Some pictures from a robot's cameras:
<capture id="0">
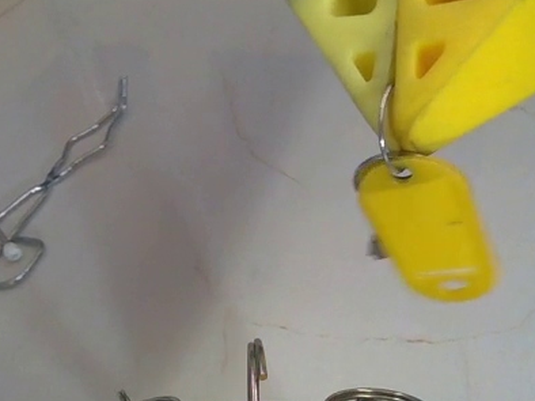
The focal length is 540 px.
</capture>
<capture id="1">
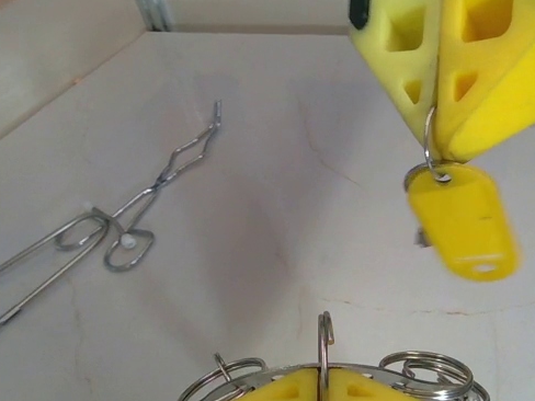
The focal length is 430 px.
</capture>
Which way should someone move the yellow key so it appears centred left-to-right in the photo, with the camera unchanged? left
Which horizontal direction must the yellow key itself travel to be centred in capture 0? left
